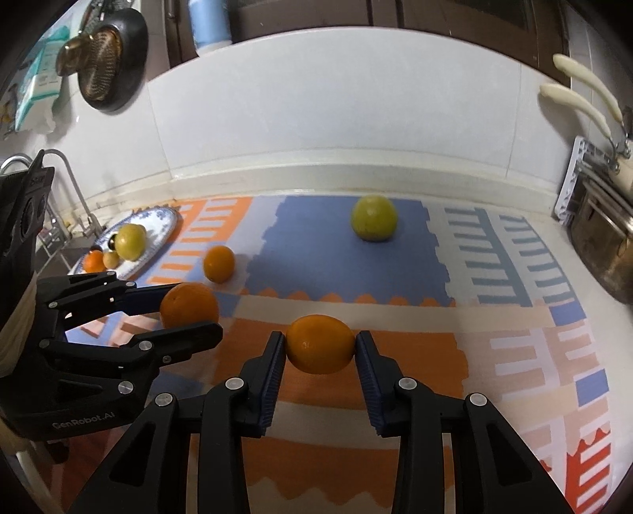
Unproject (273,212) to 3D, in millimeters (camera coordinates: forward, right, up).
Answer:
(309, -62, 78)

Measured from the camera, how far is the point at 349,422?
128mm

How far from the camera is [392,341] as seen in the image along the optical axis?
167 millimetres

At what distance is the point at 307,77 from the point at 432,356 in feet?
1.121

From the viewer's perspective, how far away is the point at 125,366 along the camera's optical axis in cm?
7.4

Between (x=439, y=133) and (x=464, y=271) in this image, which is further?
(x=439, y=133)

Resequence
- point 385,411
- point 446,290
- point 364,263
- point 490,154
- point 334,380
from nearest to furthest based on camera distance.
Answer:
point 385,411 → point 334,380 → point 446,290 → point 364,263 → point 490,154

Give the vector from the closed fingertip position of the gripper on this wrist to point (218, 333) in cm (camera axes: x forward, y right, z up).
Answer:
(-0.3, -5.8, 0.2)

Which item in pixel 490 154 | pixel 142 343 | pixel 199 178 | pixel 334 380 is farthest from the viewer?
pixel 199 178

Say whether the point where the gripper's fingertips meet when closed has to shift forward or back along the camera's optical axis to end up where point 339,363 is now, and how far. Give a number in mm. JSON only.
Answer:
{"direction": "back", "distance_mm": 22}

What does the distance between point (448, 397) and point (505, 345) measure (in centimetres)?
13.1

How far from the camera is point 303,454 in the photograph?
11.4 centimetres

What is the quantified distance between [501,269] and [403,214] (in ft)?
0.450

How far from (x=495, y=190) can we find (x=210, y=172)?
1.507ft

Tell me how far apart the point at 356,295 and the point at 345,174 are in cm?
20.1

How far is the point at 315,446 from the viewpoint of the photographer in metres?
0.118

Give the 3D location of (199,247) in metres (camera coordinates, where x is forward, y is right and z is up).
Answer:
(0.269, -0.146, 0.029)

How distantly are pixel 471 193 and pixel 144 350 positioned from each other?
0.407 m

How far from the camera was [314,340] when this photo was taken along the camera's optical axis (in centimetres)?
10.7

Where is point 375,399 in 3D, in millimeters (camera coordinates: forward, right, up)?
(74, 19, -44)

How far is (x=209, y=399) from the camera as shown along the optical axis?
0.219ft

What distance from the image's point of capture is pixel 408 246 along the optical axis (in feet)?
0.796

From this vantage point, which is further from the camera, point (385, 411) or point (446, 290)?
point (446, 290)

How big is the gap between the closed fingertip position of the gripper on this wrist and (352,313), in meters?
0.064

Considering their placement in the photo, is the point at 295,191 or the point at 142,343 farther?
the point at 295,191

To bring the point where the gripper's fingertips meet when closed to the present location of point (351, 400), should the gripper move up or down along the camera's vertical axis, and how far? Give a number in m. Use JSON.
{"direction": "down", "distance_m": 0.045}

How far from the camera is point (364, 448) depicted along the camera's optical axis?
11.4 cm
